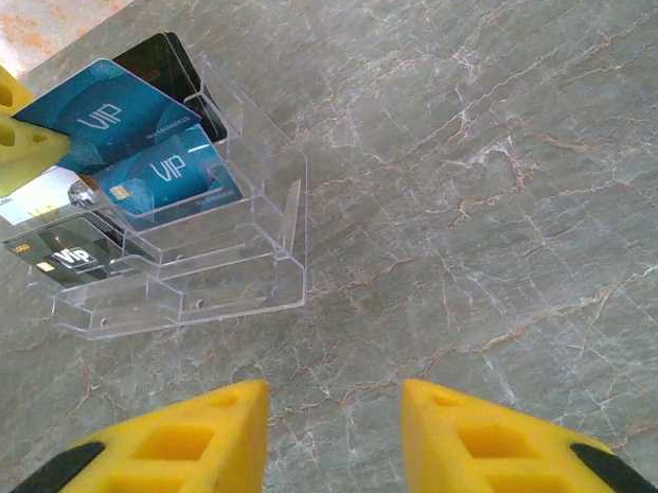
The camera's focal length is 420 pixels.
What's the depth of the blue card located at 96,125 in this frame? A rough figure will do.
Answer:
Looks like 0.19 m.
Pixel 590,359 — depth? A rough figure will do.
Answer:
Approximately 0.17 m.
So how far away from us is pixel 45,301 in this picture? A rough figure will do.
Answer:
Roughly 0.37 m.
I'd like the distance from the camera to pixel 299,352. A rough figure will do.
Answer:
0.23 m from the camera.
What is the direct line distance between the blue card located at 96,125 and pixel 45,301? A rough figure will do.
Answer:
0.25 m or so.
